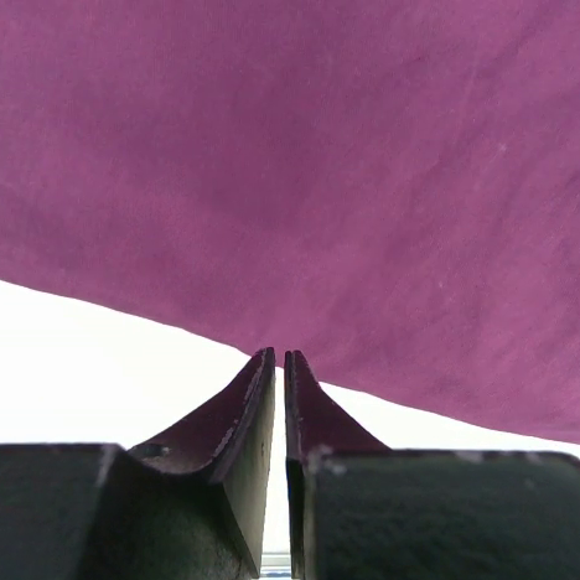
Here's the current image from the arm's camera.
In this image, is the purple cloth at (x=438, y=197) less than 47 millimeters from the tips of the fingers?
no
